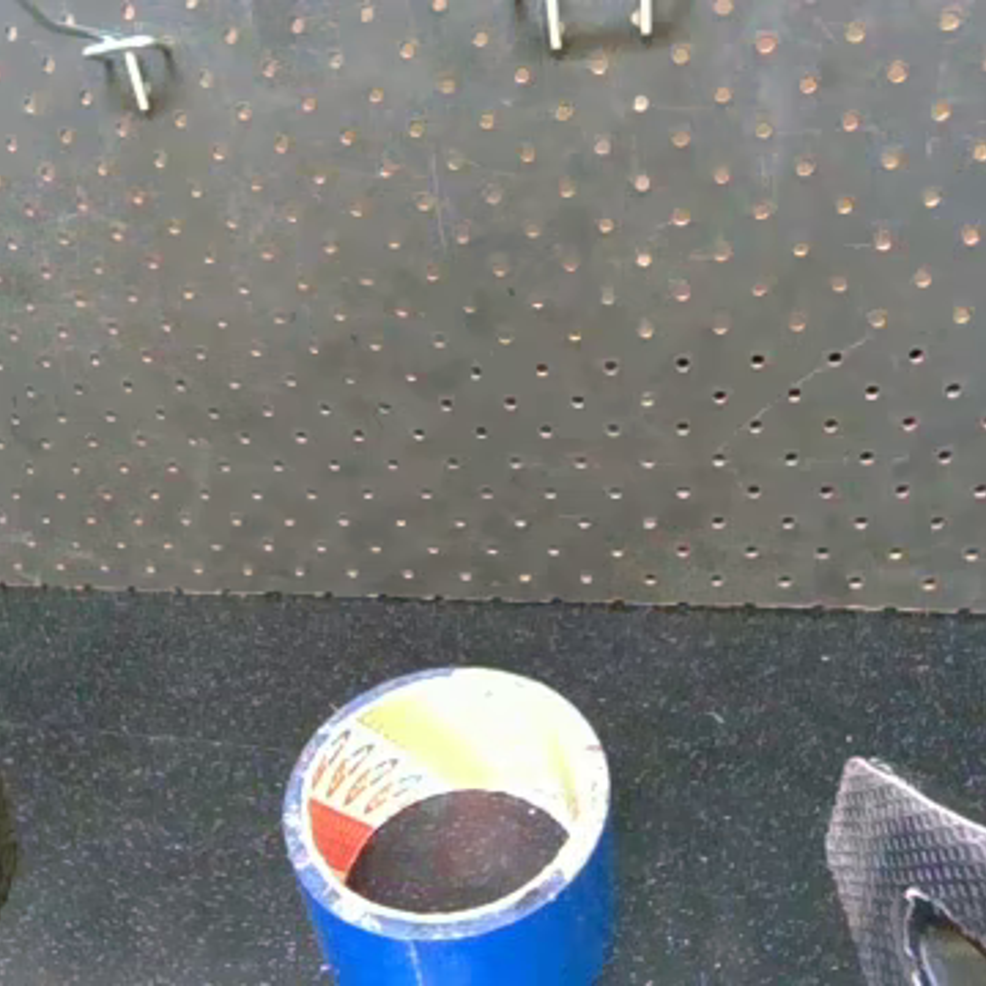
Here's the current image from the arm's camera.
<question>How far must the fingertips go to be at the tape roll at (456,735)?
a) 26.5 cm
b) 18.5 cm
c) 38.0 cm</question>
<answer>b)</answer>
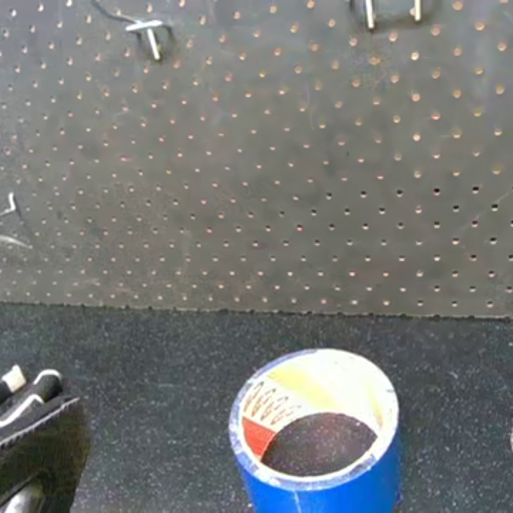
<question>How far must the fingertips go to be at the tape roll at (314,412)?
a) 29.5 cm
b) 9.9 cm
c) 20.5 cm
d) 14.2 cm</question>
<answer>c)</answer>
